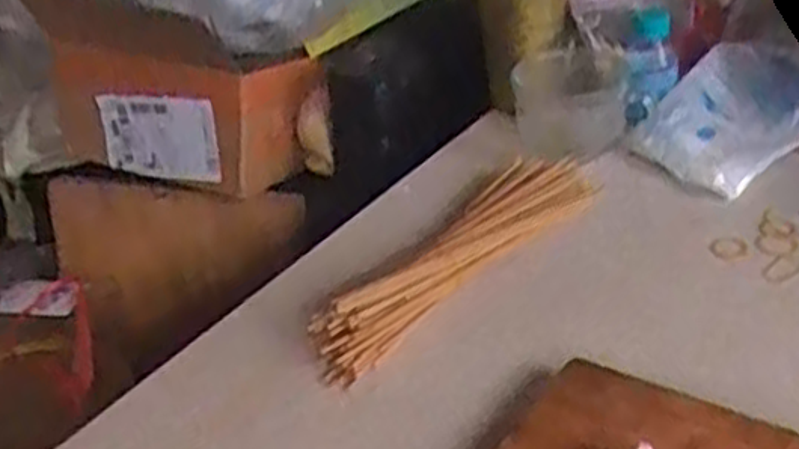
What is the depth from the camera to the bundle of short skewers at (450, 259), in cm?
67.1
